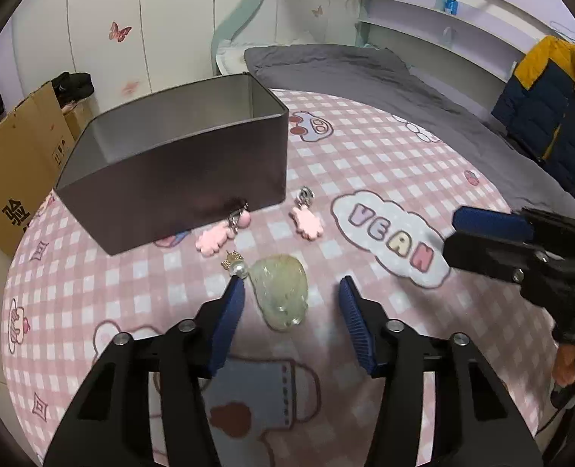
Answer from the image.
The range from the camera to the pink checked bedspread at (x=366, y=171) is 184mm.
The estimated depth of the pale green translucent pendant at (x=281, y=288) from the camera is 118mm.
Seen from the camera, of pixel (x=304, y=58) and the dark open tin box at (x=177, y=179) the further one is pixel (x=304, y=58).
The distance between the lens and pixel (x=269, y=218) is 153mm.
